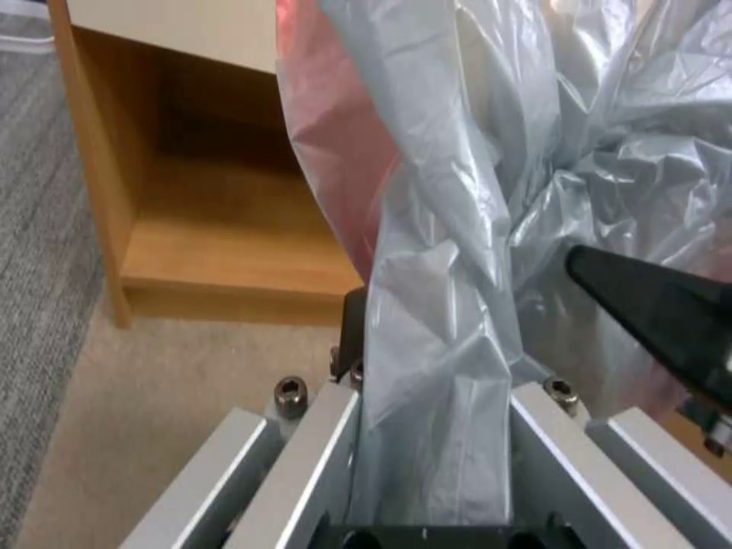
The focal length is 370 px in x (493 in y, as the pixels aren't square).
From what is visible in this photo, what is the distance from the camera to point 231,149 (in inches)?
23.14

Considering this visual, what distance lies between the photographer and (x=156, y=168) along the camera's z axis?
51.4cm

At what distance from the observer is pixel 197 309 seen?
0.47 metres

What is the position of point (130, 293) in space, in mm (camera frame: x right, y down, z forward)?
(-277, 18, 437)

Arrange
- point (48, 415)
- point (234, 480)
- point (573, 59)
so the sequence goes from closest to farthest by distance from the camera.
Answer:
point (234, 480) → point (573, 59) → point (48, 415)

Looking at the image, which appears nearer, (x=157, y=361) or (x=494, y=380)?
(x=494, y=380)

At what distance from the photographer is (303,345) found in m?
0.51

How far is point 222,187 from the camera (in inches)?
20.98

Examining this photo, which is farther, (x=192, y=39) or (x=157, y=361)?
(x=157, y=361)

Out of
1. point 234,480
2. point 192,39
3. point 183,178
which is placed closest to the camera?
point 234,480

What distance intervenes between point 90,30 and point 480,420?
1.225ft

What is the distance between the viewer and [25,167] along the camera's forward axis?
0.54 meters

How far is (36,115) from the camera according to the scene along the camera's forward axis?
1.997 ft

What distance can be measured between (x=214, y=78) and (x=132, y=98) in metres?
0.19

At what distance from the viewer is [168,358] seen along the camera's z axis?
0.44 m

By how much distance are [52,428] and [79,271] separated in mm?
167

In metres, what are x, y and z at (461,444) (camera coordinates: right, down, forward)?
(0.022, 0.030, 0.087)

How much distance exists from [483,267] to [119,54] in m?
0.43

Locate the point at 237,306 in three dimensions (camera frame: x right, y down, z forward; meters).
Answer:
(-0.165, 0.031, 0.478)

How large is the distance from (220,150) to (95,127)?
25.9 centimetres

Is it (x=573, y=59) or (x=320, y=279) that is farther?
(x=320, y=279)

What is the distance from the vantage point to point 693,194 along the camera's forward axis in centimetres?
12.3

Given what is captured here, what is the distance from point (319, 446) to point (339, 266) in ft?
1.45
